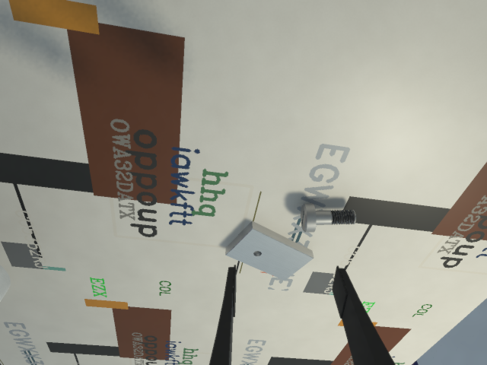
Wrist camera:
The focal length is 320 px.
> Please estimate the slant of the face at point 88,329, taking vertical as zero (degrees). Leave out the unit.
90
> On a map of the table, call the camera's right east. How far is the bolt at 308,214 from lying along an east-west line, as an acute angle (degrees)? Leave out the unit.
1
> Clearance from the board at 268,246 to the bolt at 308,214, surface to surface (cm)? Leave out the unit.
2.6
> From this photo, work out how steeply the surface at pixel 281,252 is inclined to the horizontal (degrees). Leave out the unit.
0
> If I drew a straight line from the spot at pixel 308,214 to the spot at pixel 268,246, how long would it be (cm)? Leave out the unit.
5.5
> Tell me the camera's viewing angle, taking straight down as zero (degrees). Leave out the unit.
38
